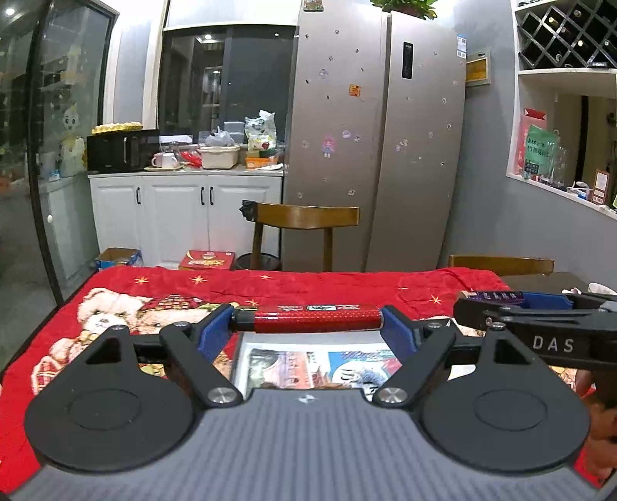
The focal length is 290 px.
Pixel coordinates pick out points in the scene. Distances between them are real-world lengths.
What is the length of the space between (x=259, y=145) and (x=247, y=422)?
1.919 m

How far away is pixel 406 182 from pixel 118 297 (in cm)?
136.7

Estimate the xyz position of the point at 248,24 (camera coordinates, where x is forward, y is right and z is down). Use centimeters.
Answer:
(167.5, -44.7, -162.8)

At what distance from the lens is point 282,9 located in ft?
5.403

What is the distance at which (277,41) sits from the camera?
5.829 feet

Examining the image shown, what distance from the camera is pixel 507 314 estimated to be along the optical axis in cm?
12.9

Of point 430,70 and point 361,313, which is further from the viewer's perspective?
point 430,70

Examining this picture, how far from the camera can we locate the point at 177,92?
1.874 metres

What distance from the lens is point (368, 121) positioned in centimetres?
129.4

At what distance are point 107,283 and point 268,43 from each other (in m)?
2.045

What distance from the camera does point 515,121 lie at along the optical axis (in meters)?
1.020

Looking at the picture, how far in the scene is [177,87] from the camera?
1.856 metres

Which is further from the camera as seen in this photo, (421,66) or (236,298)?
(421,66)

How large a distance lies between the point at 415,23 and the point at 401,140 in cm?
67.4

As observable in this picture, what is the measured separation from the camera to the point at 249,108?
6.410 ft

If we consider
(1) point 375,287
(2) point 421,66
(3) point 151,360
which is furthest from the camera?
(2) point 421,66

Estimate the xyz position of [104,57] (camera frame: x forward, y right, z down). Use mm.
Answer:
(1477, -1606, -1451)

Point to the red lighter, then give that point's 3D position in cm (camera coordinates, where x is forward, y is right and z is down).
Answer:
[313, 316], at (14.1, 0.2, 3.7)
